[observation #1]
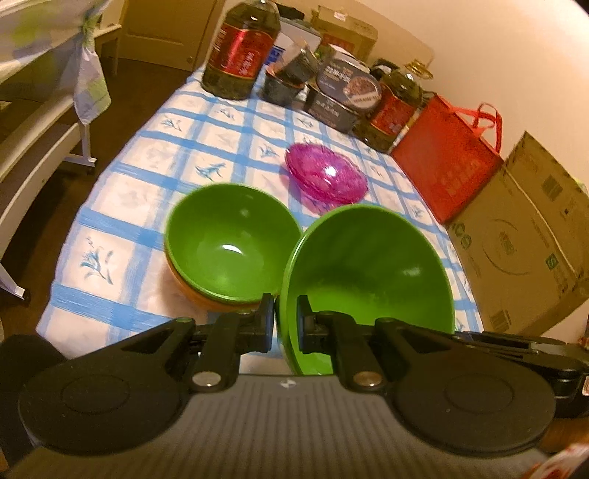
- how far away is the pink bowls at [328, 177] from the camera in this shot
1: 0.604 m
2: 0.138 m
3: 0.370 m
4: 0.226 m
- 1: 0.604 m
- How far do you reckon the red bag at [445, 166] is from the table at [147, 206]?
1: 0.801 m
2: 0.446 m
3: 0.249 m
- 1: 0.801 m
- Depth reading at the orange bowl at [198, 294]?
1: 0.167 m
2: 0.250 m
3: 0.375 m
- 2: 0.250 m
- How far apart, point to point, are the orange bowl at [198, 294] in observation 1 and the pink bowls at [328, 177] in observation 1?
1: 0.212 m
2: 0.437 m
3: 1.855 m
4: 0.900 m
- 2: 0.437 m
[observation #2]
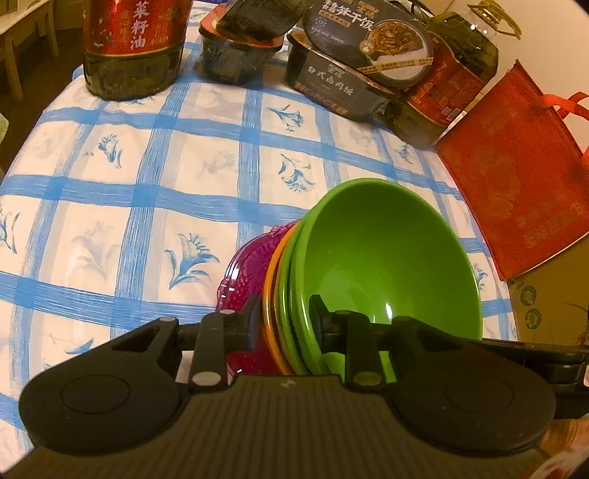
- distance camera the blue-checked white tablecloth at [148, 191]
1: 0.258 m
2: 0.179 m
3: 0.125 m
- 1: 0.258 m
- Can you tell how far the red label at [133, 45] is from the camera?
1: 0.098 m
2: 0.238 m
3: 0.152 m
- 2: 0.238 m
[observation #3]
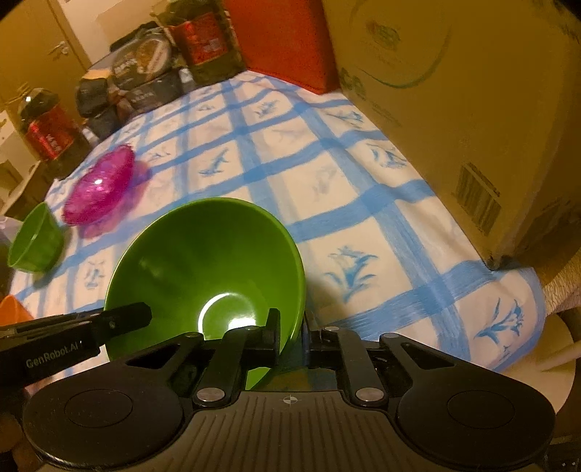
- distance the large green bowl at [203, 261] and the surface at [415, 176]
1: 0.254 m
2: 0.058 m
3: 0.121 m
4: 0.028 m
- 1: 0.254 m
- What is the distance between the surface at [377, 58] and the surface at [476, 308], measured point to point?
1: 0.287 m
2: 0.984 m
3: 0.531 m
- 1: 0.287 m
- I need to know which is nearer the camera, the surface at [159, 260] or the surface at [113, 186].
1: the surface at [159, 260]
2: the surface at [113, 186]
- 1: the surface at [159, 260]
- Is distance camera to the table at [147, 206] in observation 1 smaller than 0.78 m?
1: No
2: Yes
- 2: Yes
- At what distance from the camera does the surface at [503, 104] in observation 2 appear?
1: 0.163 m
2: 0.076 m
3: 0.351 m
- 3: 0.351 m
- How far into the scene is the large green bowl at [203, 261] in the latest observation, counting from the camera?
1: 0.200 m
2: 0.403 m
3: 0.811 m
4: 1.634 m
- 1: 0.200 m
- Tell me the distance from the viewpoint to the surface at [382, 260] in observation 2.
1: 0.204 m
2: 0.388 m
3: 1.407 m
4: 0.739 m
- 1: 0.204 m
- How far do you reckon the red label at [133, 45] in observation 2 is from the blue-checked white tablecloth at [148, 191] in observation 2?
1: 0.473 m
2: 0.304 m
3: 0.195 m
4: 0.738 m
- 3: 0.195 m
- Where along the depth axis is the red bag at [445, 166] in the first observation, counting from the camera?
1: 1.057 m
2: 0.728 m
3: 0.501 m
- 2: 0.728 m
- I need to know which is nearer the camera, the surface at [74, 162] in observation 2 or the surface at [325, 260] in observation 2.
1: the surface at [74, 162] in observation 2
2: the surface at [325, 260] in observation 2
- 2: the surface at [325, 260] in observation 2
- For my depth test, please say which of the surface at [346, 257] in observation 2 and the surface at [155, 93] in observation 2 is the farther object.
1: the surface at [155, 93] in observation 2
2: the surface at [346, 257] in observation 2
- 1: the surface at [155, 93] in observation 2
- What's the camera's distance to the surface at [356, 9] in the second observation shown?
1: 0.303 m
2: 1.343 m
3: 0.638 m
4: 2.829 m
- 1: 0.303 m
